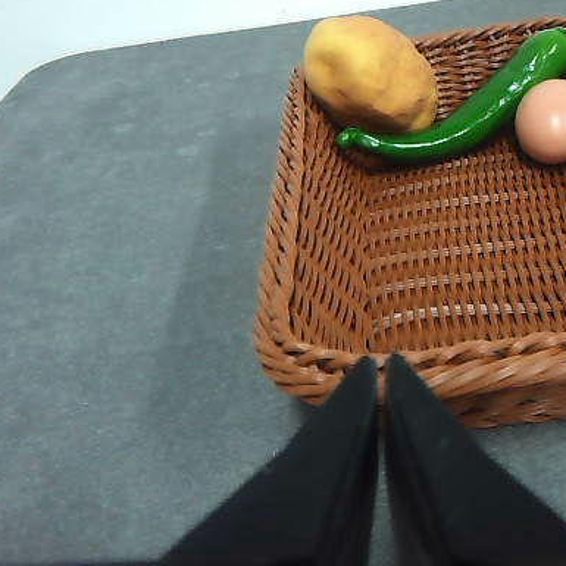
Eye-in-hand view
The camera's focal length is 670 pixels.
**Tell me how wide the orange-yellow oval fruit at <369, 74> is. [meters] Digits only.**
0.077

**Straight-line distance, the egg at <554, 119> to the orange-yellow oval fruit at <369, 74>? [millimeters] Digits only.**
103

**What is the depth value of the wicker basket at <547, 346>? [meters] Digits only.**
0.199

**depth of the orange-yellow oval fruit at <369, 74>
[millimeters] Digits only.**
357

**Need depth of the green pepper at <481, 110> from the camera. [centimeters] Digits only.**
39.3

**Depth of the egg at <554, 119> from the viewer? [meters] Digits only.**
0.360

